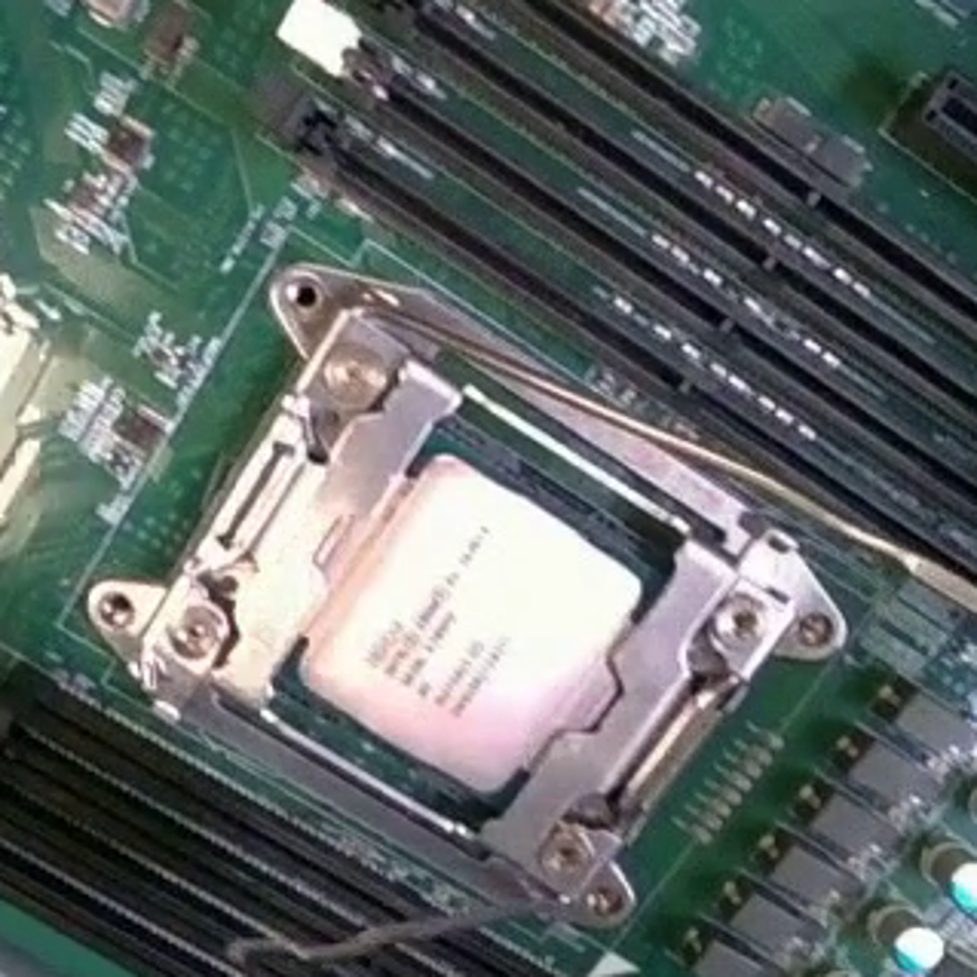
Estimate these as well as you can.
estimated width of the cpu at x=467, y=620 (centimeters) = 4
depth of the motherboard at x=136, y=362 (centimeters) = 18
